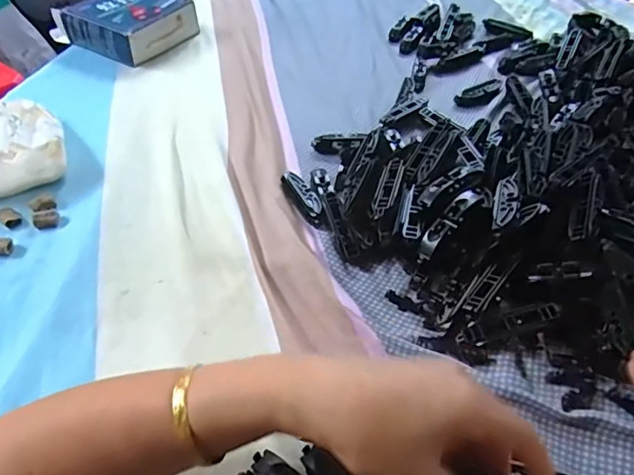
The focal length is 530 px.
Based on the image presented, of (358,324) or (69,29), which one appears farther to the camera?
(69,29)

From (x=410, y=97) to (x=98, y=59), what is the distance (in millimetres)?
468

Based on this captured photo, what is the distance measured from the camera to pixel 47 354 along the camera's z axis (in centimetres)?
41.2

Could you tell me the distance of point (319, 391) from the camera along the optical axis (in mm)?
249

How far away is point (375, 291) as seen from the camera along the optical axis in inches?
18.27

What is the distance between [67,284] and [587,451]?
43.3 cm

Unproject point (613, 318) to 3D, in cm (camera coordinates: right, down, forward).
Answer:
(22.9, 6.3, 41.2)

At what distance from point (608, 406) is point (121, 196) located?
479mm

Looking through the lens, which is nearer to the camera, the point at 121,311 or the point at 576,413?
the point at 576,413

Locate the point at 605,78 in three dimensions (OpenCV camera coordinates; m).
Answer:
(0.377, -0.208, 0.697)

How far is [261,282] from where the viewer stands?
45.7cm

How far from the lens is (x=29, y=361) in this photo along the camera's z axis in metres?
0.409

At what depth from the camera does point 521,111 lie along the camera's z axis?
669 millimetres

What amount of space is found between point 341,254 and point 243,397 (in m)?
0.239

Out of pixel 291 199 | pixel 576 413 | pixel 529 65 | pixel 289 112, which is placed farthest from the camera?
pixel 529 65

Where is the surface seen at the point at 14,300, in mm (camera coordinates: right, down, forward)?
(-265, 56, 454)

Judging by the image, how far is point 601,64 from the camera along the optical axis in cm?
71.0

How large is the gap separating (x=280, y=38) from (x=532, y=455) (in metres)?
0.710

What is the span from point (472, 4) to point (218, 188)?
2.077ft

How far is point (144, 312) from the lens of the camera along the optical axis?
1.443 ft

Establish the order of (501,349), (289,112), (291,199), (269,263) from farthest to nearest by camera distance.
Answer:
(289,112), (291,199), (269,263), (501,349)

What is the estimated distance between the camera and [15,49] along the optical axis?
2.077m
